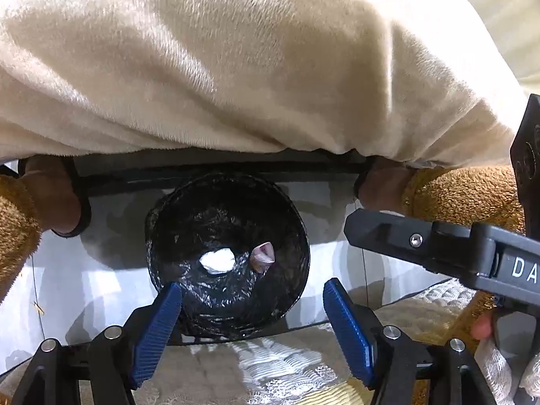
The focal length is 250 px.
Let's figure out how wide the small pinkish wrapper is.
[A] 48 centimetres [B] 23 centimetres [C] 11 centimetres [D] 6 centimetres

D

Out of the small pinkish wrapper and the cream blanket at (196,73), which one is the farther away?
[A] the small pinkish wrapper [B] the cream blanket

A

